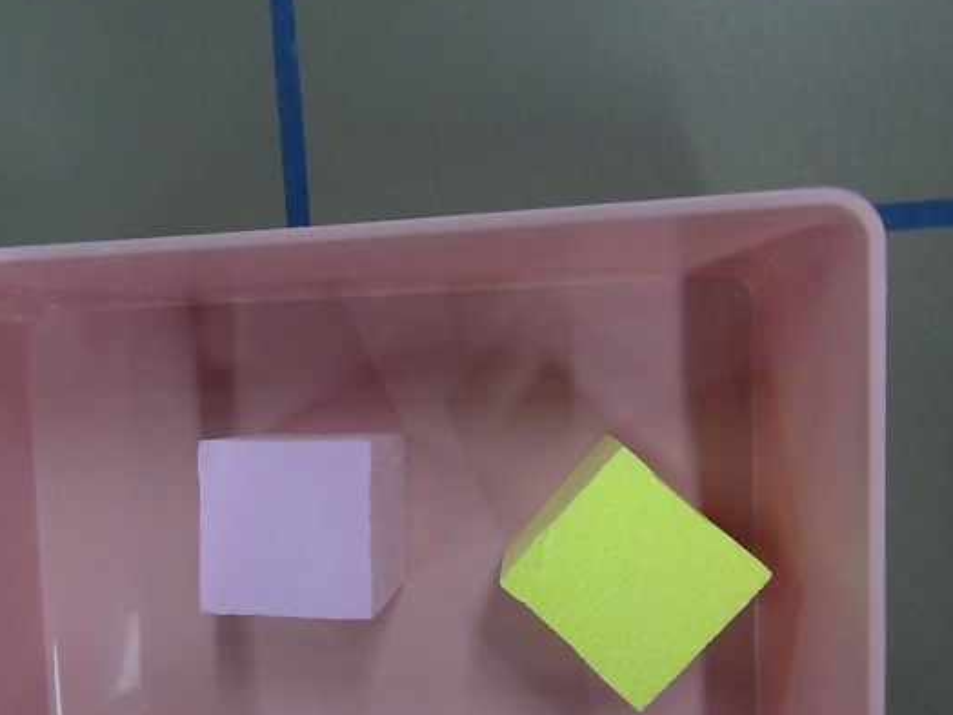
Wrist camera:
Prompt: For the purple block, is its width over 30 mm?
Response: Yep

